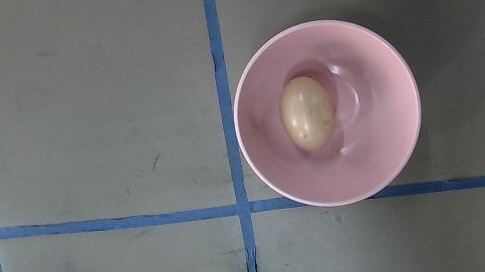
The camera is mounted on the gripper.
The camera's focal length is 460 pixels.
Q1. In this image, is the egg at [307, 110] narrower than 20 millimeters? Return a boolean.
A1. false

